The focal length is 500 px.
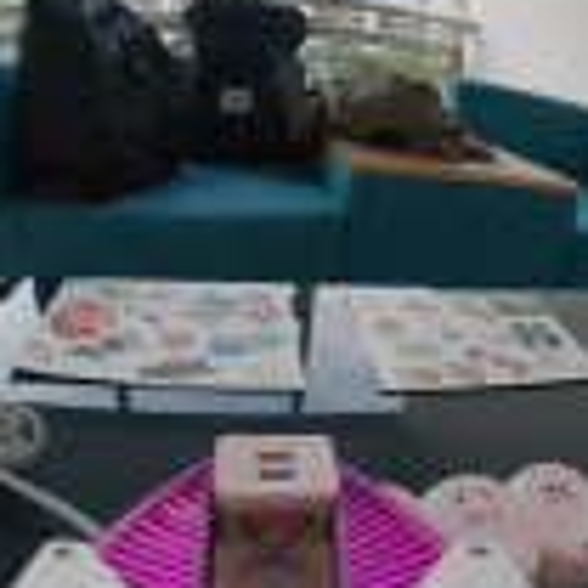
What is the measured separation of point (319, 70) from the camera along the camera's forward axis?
8.627ft

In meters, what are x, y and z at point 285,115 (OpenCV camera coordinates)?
(-0.016, -0.410, 1.092)

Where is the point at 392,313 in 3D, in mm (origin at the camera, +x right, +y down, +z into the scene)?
(88, 18, 431)

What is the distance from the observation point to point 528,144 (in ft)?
4.597

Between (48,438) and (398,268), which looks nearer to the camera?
(48,438)

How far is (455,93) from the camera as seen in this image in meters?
1.351

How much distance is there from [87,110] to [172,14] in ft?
7.291

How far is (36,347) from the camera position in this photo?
335 millimetres

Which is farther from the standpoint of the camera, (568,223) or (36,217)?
(568,223)

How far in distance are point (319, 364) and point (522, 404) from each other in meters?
0.153

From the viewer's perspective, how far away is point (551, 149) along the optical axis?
141.3 centimetres

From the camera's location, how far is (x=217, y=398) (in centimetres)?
31.1

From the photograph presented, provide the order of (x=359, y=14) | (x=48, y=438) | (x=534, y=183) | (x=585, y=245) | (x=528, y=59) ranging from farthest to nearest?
(x=359, y=14) → (x=528, y=59) → (x=585, y=245) → (x=534, y=183) → (x=48, y=438)

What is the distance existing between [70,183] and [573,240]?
929 mm

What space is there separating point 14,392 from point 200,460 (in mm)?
139

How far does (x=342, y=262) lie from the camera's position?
31.85 inches

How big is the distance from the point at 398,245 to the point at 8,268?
2.192ft

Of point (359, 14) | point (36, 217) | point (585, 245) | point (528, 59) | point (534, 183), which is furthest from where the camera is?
point (359, 14)

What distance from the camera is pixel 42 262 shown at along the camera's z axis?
0.752 m

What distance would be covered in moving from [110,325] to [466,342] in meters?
0.291

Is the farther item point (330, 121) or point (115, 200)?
point (330, 121)

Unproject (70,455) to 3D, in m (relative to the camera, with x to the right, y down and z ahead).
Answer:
(-0.124, 0.092, 0.248)

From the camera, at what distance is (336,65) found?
103.01 inches
